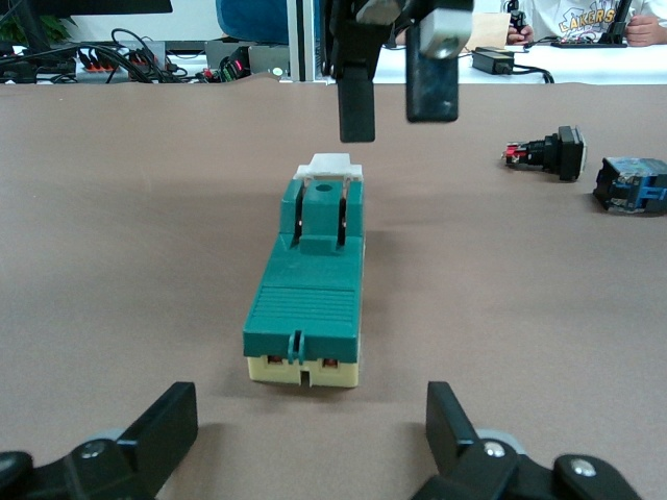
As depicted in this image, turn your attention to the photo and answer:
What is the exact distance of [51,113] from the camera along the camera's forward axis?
1.739 ft

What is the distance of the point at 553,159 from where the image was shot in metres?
0.35

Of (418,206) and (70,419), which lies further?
(418,206)

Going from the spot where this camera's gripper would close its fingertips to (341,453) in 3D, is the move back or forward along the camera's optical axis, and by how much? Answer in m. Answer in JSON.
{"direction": "back", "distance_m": 0.025}

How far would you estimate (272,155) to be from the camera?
0.39 metres

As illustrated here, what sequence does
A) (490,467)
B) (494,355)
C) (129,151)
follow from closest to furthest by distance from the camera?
1. (490,467)
2. (494,355)
3. (129,151)

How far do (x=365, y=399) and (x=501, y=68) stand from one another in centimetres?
86.4

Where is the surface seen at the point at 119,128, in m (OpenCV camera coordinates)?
(-0.254, -0.147, 0.469)

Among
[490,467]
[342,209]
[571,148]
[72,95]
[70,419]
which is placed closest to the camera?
[490,467]

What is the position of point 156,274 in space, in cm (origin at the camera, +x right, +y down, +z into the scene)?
(-10.2, 1.1, 22.8)

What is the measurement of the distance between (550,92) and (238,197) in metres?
0.57

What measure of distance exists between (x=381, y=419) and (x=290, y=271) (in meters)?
0.07

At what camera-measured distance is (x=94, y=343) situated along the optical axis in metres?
0.18

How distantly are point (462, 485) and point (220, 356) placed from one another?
119 mm

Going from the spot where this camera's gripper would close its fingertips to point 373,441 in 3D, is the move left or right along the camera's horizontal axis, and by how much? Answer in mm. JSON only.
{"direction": "right", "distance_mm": 23}

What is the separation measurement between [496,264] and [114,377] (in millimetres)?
204

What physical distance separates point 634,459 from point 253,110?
518 mm

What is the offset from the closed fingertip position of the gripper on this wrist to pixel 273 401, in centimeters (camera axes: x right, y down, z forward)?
(-1.4, -0.5, -0.7)

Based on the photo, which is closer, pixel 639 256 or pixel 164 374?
pixel 164 374

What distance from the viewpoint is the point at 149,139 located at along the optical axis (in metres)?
0.43

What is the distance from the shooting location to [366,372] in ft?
0.56

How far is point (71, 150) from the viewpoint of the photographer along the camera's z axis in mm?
406

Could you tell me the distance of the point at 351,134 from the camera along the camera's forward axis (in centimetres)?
25.5

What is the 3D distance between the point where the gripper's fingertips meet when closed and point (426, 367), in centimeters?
5.1

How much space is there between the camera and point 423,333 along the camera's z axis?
0.19m

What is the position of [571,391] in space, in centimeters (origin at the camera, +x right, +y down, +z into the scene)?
(9.4, 5.5, 16.1)

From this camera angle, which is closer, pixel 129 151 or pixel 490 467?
pixel 490 467
